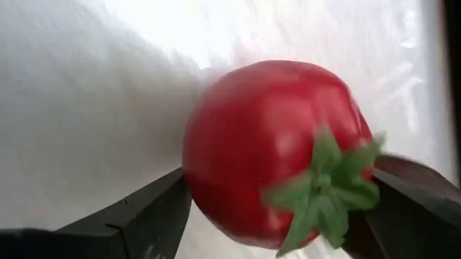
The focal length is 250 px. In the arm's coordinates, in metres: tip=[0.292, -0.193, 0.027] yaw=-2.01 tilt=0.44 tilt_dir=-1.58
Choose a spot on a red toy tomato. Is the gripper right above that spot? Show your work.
Red toy tomato: pixel (264, 149)
Spot straight below the gripper: (273, 177)
Error right in the picture: about -0.020 m
Error up in the picture: about 0.021 m
Picture right, in the arm's axes = (cos(yaw), sin(yaw)) = (cos(-2.01), sin(-2.01)) = (-0.425, -0.905)
Picture up, in the arm's axes = (-sin(yaw), cos(yaw)) = (0.905, -0.425)
Move = error right * picture right + error up * picture up = -0.020 * (-0.425, -0.905) + 0.021 * (0.905, -0.425) = (0.028, 0.009) m
New position = tip + move = (0.292, -0.193) + (0.028, 0.009) = (0.320, -0.184) m
Distance to move = sqrt(0.028^2 + 0.009^2) = 0.029 m
Lined up (within 0.02 m)? 0.029 >= 0.02, so no
